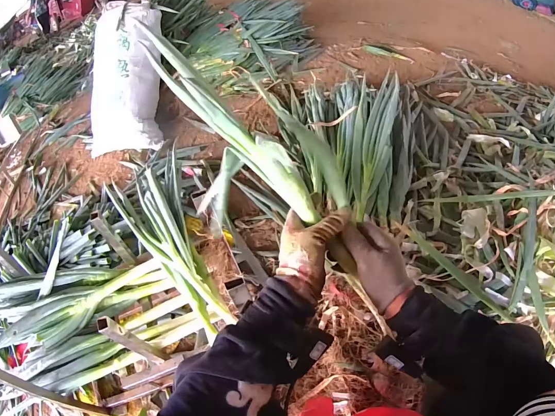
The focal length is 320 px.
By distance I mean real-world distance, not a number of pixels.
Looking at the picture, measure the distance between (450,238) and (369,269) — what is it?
647 mm

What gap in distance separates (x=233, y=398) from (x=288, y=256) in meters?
0.182

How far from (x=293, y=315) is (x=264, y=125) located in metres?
1.202

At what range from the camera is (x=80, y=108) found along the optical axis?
2.042m

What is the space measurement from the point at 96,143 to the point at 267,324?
1.546 m

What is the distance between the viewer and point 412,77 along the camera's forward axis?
154.3 cm

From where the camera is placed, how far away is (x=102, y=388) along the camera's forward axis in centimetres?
77.1

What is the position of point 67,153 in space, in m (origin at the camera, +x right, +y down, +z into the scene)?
(-1.276, -0.315, 1.575)

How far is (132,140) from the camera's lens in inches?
56.26

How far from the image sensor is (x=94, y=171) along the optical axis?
1.454 metres

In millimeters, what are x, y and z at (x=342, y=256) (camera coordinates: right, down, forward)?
(88, 67, 425)

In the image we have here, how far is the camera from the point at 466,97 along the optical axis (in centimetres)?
138.1

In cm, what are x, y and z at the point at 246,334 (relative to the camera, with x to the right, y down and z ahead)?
(-3.9, 14.0, 33.5)

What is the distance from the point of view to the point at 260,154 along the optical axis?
1.303ft

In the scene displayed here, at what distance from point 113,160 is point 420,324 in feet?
5.186

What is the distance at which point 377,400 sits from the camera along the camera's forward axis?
0.654 m

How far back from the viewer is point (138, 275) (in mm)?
783
